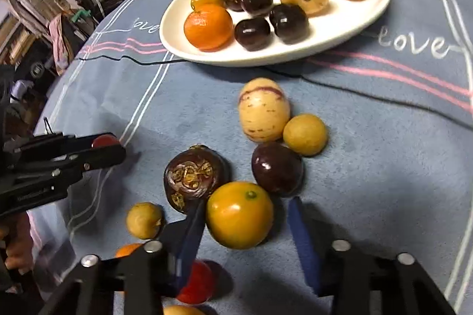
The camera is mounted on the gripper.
[request] The red tomato seen at 198,282 — depth? Measure in inches. Reply in plain English.
[reply] The red tomato seen at 198,282 appears at a camera distance of 4.3 in.
[request] How wide do my fingers need to spread to hold the yellow-orange fruit seen at 240,214? Measure in inches. Reply in plain English.
[reply] The real-world width of the yellow-orange fruit seen at 240,214 is close to 1.4 in.
